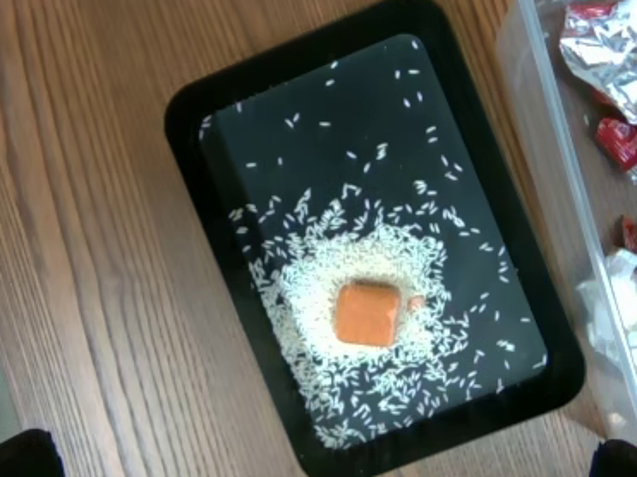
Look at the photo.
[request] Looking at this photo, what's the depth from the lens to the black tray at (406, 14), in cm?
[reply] The distance between the lens and the black tray at (406, 14) is 36.6 cm.
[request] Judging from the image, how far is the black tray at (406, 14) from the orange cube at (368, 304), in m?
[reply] In the real scene, the black tray at (406, 14) and the orange cube at (368, 304) are separated by 0.192 m, point to point.
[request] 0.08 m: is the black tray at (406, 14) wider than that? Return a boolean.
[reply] True
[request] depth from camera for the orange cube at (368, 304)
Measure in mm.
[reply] The estimated depth of the orange cube at (368, 304) from the camera is 355 mm.
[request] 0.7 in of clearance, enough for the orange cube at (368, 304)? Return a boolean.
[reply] False
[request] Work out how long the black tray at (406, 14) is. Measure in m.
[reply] Lengthwise, the black tray at (406, 14) comes in at around 0.290 m.
